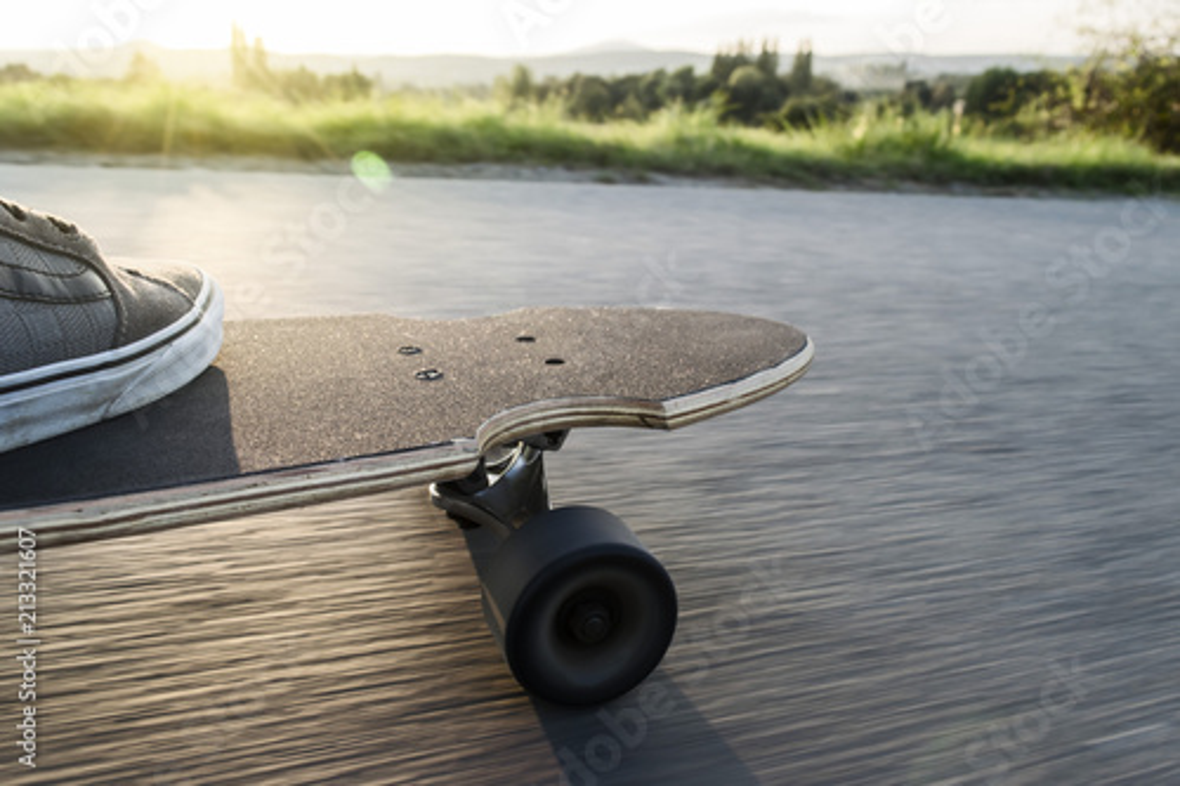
how far apart the black wheel at [579, 605] and the skateboard truck at [503, 485]
9.3 cm

how far apart the point at [711, 676] and the point at [1008, 636]
13.0 cm

how far apart the point at [145, 487] and the point at [317, 671]
10.5 cm

What's the z-distance of the skateboard truck at [503, 485] from the camera?
61.4 cm

